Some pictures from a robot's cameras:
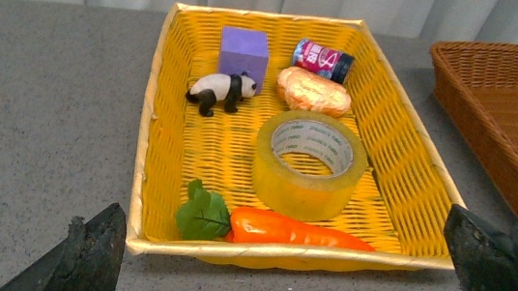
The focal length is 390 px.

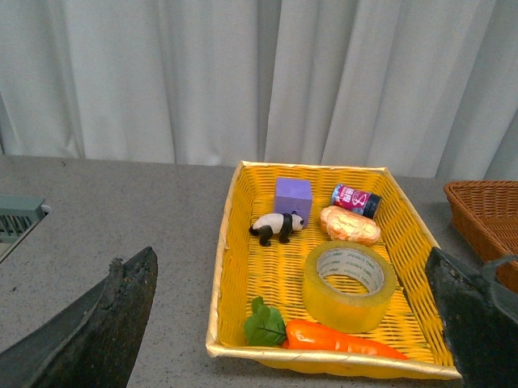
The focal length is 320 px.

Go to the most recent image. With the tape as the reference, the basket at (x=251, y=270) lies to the left in the picture.
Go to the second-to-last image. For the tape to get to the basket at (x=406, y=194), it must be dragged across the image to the right.
